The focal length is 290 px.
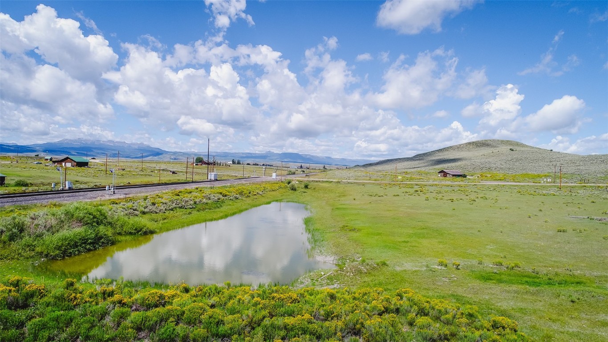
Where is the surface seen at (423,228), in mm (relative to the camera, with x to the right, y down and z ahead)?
(9089, 4350, 22078)

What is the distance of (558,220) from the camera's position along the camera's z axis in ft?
81.8

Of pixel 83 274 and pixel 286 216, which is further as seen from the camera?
pixel 286 216

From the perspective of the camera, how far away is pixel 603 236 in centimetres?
1856

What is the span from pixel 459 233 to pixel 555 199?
3251cm

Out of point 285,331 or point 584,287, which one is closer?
point 285,331

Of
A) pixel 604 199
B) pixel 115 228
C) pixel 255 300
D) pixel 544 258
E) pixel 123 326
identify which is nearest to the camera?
pixel 123 326

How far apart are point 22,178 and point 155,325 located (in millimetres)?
56927

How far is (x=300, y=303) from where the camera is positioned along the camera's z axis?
9.30 metres

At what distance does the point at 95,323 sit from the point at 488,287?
43.6 feet

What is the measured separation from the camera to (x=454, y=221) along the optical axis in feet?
80.2

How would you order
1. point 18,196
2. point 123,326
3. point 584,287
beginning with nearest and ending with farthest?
point 123,326 → point 584,287 → point 18,196

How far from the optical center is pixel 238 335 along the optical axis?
7.60 metres

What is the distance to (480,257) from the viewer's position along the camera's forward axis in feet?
49.8

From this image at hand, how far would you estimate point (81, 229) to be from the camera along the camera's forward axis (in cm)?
1681

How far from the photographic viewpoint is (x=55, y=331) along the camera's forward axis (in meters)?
7.15

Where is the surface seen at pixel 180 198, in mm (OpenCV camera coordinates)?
(-13182, 2980, 31094)

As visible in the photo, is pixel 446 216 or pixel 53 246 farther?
pixel 446 216

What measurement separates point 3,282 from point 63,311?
3840 mm

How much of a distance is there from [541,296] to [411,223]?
13.6 m

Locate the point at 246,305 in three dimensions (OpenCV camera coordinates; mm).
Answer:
(-1792, 4171, 9023)

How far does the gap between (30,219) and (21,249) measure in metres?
2.76

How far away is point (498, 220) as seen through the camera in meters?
24.9
